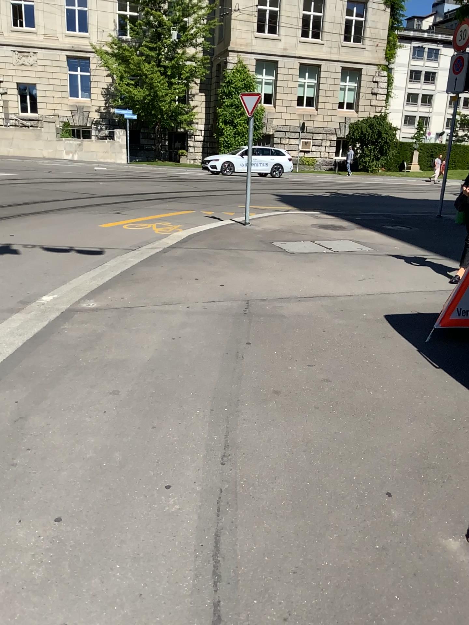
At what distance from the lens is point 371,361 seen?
11.7ft

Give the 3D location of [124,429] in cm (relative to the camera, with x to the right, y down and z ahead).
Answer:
(-56, 60, 263)

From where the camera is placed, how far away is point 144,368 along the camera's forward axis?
3.33 meters

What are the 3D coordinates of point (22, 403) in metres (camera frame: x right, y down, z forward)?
(-1.19, 0.51, 2.89)

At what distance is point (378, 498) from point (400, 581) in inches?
17.0

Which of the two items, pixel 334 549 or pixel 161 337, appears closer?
pixel 334 549

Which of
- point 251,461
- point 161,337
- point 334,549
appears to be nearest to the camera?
point 334,549

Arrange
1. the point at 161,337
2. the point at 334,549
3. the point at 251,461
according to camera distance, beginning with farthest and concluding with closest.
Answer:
1. the point at 161,337
2. the point at 251,461
3. the point at 334,549

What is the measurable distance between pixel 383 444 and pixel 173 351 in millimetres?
1591

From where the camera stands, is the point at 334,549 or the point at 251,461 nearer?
the point at 334,549

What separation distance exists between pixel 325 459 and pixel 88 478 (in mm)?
1083

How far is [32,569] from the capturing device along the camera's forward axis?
178cm

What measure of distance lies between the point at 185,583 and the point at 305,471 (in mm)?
809

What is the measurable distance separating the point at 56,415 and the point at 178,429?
68 cm

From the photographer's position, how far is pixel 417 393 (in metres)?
3.18

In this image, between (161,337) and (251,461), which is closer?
(251,461)

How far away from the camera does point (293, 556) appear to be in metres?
1.87

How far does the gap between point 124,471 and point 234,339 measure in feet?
5.48

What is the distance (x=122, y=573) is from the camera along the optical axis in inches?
69.6

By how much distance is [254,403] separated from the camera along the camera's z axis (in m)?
2.94

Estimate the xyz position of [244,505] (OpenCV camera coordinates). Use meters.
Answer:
(0.04, 0.80, 2.13)

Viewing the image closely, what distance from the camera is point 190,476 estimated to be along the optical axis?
90.3 inches

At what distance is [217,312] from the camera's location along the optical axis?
4.36 metres
